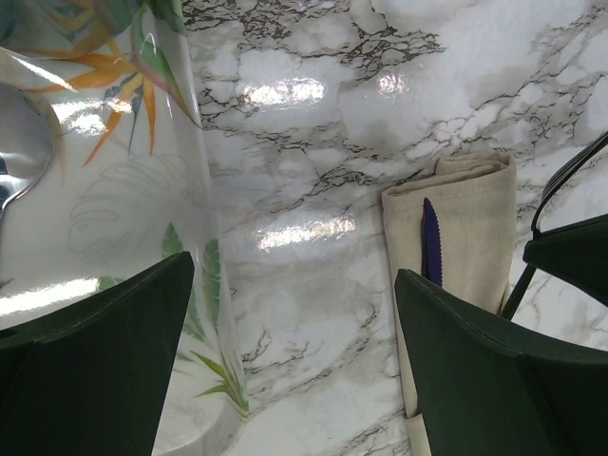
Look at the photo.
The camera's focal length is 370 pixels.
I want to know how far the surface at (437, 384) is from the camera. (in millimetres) 101 mm, roughly.
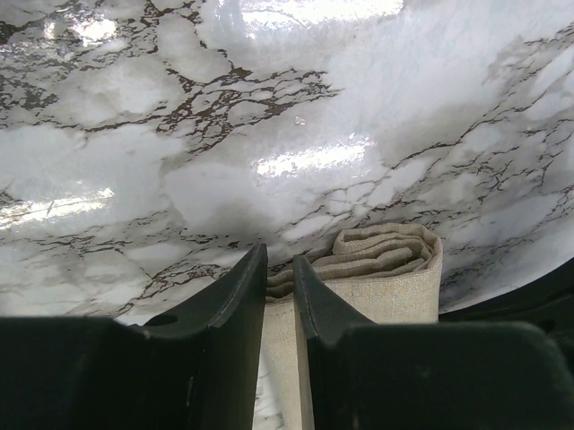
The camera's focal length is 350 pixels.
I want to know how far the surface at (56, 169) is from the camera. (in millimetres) 122 mm, roughly.
